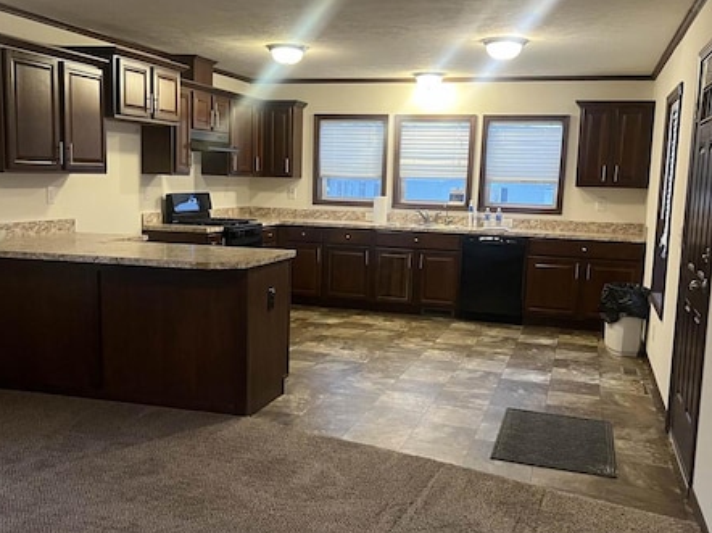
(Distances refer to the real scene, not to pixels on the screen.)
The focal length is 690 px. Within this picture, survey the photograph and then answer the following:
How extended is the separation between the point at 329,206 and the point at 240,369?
426 centimetres

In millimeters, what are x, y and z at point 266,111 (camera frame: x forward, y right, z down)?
(7650, -993, -1716)

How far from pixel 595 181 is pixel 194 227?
3.83 m

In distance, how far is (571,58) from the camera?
600 centimetres

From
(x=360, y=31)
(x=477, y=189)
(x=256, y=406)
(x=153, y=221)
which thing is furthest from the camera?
(x=477, y=189)

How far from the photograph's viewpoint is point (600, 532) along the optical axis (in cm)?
273

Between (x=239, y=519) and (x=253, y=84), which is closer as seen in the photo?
(x=239, y=519)

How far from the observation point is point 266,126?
767 centimetres

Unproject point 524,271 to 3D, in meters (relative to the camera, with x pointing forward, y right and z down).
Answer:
(6.73, 1.64, 0.05)

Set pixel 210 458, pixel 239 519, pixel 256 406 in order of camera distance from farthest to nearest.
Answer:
pixel 256 406, pixel 210 458, pixel 239 519

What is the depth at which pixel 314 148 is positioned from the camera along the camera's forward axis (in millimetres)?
7943

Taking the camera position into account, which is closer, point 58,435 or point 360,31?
point 58,435

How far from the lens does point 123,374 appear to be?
4.13 metres

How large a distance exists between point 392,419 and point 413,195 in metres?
4.08

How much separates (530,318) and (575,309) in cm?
44

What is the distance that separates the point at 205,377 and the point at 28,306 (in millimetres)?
1252

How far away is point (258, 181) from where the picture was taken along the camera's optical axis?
814cm

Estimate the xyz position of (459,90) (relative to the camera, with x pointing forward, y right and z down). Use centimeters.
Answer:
(739, 111, -188)

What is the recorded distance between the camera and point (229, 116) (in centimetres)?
692

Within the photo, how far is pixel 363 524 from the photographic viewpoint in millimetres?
2758

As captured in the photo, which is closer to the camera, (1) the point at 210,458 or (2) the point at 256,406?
(1) the point at 210,458

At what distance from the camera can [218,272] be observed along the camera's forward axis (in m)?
3.87

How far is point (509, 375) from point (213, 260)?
2392mm
